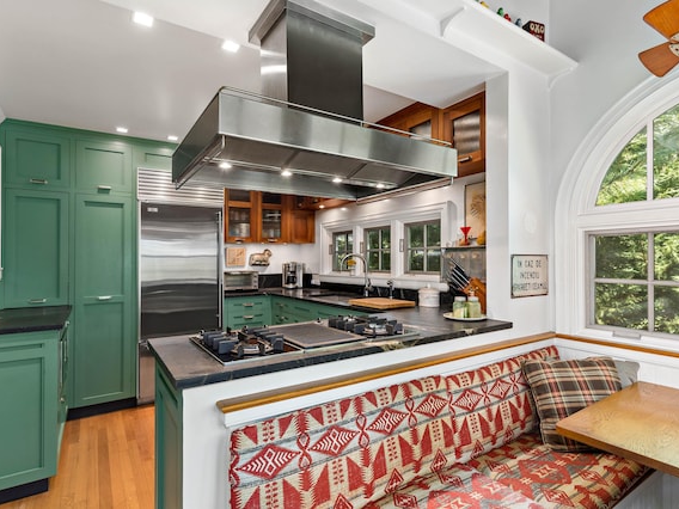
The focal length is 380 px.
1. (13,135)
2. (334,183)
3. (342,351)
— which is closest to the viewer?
(342,351)

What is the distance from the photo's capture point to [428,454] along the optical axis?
1667 mm

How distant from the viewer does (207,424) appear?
1384 millimetres

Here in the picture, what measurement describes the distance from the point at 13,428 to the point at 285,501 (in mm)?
2014

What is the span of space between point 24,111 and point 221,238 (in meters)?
1.88

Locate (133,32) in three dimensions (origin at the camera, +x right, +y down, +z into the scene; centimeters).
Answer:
(-111, -120, 207)

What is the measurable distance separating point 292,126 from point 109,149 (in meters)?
2.99

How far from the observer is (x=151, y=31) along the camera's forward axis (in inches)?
81.4

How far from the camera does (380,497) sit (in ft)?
4.90

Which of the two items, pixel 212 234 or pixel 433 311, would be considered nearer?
pixel 433 311

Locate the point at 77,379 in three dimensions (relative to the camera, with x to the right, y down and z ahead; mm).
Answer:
(-2360, 1122, 3447)

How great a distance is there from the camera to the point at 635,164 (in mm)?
2276

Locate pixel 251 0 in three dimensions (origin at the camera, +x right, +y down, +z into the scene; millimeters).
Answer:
(-389, -1127, 1701)

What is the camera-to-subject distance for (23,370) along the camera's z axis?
90.2 inches

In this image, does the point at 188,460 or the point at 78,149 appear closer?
the point at 188,460

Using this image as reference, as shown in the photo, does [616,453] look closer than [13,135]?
Yes

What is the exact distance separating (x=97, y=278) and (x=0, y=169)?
3.74ft

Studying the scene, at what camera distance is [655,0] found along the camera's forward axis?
2.07 meters

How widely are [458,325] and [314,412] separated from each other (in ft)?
3.60

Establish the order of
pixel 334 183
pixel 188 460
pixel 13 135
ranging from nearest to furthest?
pixel 188 460 < pixel 334 183 < pixel 13 135

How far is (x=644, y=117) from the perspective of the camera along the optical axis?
7.23 ft

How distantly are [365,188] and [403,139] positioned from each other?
884 millimetres

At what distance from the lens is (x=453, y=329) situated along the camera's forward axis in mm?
2080
